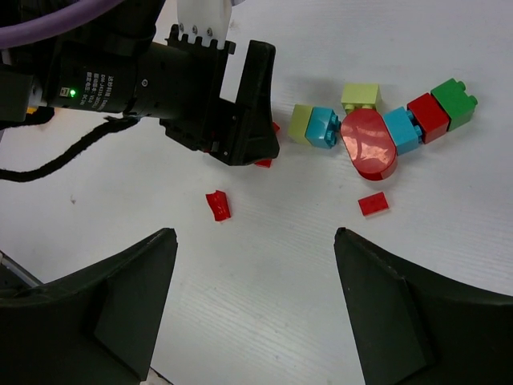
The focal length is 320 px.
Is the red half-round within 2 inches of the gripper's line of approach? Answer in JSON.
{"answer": false}
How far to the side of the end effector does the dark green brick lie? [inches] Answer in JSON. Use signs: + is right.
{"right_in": 6.5}
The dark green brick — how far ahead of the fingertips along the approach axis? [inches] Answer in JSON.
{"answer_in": 5.4}
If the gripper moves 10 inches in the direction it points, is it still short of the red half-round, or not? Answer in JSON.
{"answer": false}
